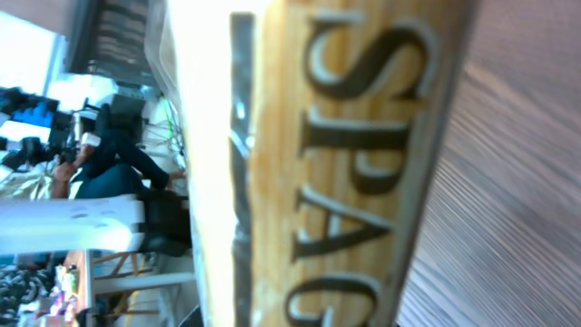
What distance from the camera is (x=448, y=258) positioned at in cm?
26.9

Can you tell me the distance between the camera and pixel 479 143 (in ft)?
0.88

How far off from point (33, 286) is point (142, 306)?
1.35 metres

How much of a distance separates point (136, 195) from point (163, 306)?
9.582ft

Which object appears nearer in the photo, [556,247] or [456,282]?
[556,247]

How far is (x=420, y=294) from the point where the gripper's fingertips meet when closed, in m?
0.24

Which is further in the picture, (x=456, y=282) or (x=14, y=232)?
(x=14, y=232)

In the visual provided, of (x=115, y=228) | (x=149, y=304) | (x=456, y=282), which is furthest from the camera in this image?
(x=149, y=304)

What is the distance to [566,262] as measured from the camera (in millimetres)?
213

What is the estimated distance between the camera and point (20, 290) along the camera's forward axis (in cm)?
176.5

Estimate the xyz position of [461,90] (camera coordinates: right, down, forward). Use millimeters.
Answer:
(170, -70, 286)

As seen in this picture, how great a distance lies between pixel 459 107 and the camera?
11.19 inches

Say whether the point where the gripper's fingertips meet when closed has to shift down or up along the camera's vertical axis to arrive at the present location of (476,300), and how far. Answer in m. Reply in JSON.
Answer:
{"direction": "down", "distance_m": 0.083}

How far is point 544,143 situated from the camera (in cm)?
23.3

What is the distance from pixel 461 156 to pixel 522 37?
0.11m

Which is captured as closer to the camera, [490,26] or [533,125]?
[533,125]

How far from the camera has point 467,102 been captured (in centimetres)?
28.0

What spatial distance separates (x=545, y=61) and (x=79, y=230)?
0.51 metres

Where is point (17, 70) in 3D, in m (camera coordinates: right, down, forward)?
(-2.337, -0.793, 2.524)

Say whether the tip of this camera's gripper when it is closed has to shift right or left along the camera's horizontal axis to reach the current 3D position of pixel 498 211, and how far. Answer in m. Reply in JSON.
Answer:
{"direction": "right", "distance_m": 0.179}

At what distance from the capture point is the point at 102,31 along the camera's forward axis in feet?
1.23

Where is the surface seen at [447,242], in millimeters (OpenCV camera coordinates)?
(148, 74, 272)

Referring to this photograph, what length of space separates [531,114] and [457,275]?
0.15 m

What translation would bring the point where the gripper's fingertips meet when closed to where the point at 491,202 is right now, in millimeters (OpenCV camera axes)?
(176, 0, 157)

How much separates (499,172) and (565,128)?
0.176ft

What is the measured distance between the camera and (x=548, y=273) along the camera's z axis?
0.717 ft

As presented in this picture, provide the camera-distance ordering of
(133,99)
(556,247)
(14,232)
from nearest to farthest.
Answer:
(556,247) < (14,232) < (133,99)
